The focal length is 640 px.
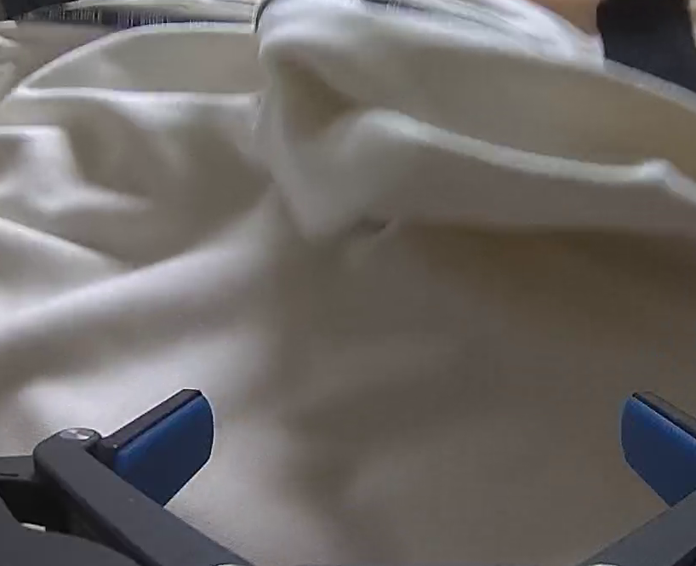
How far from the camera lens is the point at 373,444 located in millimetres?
226

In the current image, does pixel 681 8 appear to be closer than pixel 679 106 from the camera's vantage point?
No

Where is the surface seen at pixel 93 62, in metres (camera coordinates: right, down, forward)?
(-0.166, -0.136, 0.366)

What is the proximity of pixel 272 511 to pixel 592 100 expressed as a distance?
20.3 centimetres

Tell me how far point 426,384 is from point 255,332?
0.227 ft

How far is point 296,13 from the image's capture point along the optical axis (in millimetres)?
256

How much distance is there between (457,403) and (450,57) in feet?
0.449

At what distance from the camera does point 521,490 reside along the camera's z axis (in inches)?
8.43

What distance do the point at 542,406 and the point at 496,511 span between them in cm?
4.7

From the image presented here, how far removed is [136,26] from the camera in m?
0.401

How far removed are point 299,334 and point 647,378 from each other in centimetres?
14.2

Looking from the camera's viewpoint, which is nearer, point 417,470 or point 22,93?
point 417,470

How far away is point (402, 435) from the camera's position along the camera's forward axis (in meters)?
0.228

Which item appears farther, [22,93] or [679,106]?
[22,93]

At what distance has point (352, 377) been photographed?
0.240 m

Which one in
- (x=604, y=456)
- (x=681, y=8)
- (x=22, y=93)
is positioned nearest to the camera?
(x=604, y=456)

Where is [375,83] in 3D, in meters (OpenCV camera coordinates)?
(0.010, -0.079, 0.245)

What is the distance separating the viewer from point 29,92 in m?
0.344

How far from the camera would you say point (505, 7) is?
33.8 cm

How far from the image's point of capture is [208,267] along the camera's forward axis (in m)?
0.264

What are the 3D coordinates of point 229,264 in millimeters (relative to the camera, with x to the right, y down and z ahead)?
(-50, -7, 265)

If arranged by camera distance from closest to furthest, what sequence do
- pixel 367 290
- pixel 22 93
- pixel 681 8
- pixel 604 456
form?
pixel 604 456, pixel 367 290, pixel 22 93, pixel 681 8

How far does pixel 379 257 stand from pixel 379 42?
88mm
